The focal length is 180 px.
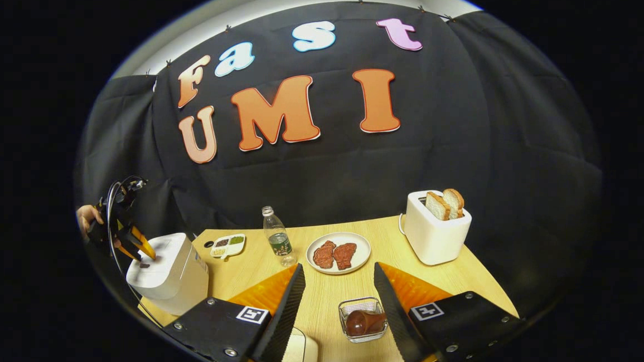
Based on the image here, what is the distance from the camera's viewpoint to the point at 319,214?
30.32 inches

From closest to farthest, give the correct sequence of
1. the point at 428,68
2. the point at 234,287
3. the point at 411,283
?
the point at 411,283, the point at 234,287, the point at 428,68

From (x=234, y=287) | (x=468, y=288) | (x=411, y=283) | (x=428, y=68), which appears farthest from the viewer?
(x=428, y=68)

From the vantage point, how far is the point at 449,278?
0.956 feet

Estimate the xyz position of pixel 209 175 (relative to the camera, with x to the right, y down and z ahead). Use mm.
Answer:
(-569, -39, 777)

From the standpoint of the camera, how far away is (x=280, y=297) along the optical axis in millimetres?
89

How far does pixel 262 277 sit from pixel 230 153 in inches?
23.40

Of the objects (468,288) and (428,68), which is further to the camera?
(428,68)

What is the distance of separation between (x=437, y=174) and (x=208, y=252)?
41.65 inches

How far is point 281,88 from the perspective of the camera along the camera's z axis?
61.8cm

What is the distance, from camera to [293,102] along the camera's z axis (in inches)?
24.94

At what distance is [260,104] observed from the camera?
0.65 m

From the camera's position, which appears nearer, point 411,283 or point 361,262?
point 411,283

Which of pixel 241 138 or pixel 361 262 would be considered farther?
pixel 241 138

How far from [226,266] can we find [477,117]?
125.1 centimetres

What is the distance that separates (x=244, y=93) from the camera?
63.6 centimetres

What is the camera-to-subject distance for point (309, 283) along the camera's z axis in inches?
15.98

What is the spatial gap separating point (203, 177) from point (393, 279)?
96.2 cm

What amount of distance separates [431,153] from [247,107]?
794 mm

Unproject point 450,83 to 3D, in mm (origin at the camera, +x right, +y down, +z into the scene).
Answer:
(550, -501, 525)

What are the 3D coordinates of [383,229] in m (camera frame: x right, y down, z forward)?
(0.218, 0.194, 0.590)

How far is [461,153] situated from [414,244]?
1.698 ft

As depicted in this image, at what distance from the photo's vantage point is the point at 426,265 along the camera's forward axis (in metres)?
0.37
